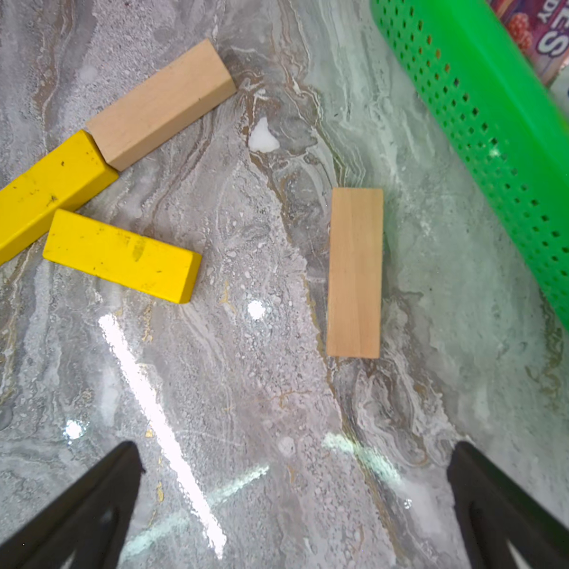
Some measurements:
* **the wooden block at [354, 240] breadth:** 2.9 centimetres
* **the yellow block at [89, 245] range from camera:** 19.0 centimetres
* **the yellow block at [89, 245] to the wooden block at [354, 240] straight line:** 15.7 centimetres
